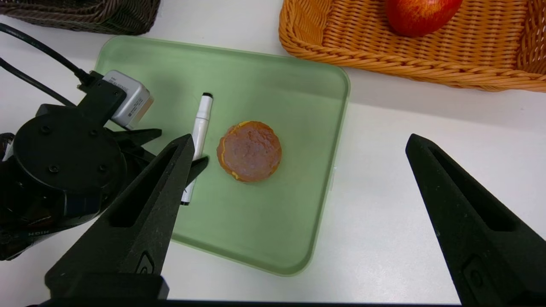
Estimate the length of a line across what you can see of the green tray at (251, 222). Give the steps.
Real span: about 27.4 cm
Opposite edges: (187, 244), (228, 50)
Span in pixels = sqrt((228 - 187)^2 + (244 - 50)^2) = 198 px
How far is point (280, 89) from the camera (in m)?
0.375
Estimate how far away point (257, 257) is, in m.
0.342
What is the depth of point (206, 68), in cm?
40.2
